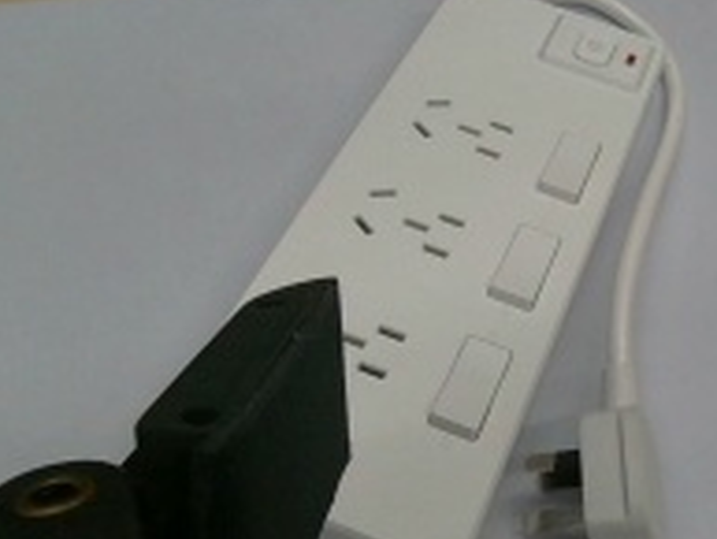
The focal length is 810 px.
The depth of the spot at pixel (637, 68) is 11in.
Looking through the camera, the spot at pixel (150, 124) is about 12in away.
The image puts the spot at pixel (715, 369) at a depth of 9in.
